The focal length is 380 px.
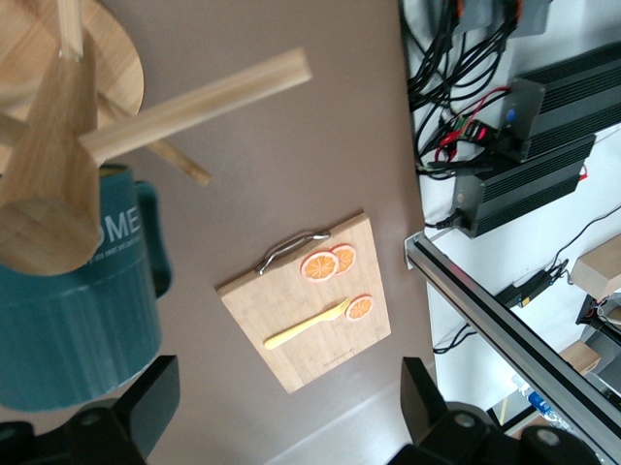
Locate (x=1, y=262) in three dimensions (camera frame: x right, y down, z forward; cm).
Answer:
(-7.8, 0.6, 9.3)

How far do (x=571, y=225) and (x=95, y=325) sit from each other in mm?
1040

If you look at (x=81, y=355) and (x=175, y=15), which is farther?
(x=175, y=15)

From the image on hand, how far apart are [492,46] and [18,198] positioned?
0.526 metres

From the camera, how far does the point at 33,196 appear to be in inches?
3.50

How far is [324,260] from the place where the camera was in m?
0.545

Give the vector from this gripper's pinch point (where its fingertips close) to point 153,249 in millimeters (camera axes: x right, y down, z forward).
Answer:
(-80, -55, 49)

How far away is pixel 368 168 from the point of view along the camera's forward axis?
513 mm

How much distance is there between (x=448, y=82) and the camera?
474mm

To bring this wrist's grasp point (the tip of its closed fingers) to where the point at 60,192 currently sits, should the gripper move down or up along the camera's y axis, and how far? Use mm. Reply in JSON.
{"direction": "up", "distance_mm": 73}

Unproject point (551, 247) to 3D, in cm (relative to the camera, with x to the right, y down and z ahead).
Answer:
(59.3, 2.7, 92.9)

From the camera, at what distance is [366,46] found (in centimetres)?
41.4

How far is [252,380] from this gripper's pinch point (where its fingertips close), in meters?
0.561

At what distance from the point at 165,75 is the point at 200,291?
0.277 m

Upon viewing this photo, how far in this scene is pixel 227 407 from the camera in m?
0.694

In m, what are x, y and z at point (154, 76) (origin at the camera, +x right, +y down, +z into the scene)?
(-0.145, -0.147, 0.342)

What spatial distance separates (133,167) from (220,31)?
158 mm

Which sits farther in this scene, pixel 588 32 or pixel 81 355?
pixel 588 32

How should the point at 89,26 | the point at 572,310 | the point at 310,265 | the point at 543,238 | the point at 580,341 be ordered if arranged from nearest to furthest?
the point at 89,26 → the point at 310,265 → the point at 543,238 → the point at 572,310 → the point at 580,341

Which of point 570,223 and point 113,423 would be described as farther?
point 570,223

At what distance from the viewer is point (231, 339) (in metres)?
0.591

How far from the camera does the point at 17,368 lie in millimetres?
155

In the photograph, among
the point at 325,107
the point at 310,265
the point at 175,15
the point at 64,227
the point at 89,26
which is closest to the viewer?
the point at 64,227

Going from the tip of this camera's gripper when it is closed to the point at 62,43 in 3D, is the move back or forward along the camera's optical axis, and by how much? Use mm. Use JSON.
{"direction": "forward", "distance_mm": 28}

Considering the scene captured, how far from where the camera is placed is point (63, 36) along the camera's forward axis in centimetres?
19.1

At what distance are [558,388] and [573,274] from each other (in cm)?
80.5

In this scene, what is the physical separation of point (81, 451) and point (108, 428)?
0.011m
